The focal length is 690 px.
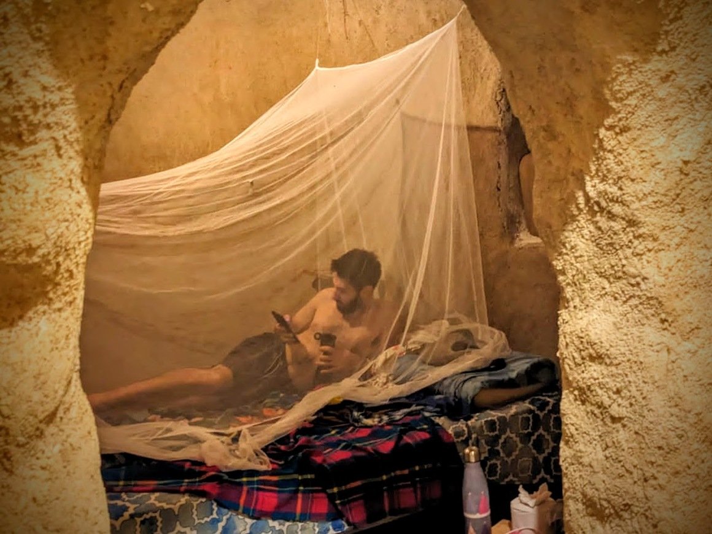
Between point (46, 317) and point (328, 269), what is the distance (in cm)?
225

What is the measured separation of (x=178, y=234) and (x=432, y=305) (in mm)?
1316

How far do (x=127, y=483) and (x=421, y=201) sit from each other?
76.6 inches

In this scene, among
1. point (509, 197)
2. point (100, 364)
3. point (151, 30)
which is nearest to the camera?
point (151, 30)

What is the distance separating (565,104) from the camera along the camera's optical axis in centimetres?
148

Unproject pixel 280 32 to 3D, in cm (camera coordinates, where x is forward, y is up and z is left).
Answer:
(432, 147, 48)

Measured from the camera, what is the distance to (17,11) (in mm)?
1022

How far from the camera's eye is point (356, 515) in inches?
100

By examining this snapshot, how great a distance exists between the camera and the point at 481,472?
93.3 inches

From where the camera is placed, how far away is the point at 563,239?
59.5 inches

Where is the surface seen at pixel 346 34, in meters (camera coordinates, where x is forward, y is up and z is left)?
(4.36, 1.47, 0.06)

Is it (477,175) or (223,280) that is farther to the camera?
(477,175)

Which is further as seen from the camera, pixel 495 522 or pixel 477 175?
pixel 477 175

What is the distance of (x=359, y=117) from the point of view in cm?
342

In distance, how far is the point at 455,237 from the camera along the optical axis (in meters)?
3.56

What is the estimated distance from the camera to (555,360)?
13.1 ft

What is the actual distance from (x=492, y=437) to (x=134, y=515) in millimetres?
1568

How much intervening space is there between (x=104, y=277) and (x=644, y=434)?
7.08ft

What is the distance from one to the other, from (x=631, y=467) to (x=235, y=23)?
372 centimetres

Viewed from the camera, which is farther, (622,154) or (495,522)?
(495,522)

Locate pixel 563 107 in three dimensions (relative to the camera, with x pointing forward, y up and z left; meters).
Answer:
(1.49, 0.34, -0.45)

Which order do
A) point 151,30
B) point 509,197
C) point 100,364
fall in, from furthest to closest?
point 509,197 → point 100,364 → point 151,30

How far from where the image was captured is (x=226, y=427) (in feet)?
9.01
